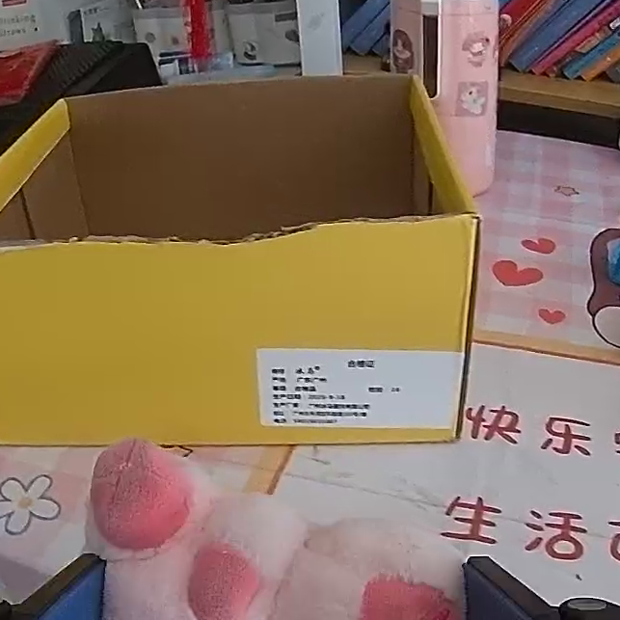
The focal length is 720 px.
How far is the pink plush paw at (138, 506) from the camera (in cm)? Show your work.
Physical span ≈ 2.0 cm
Edges: (130, 550), (151, 443)
Span in the image = √((151 - 130)² + (550 - 443)²) = 109 px
Distance from the camera = focal length × physical span / span in the image = 720 × 2.0 / 109 = 13.2 cm
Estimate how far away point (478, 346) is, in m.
0.392
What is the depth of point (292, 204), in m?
0.477
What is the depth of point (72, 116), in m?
0.448
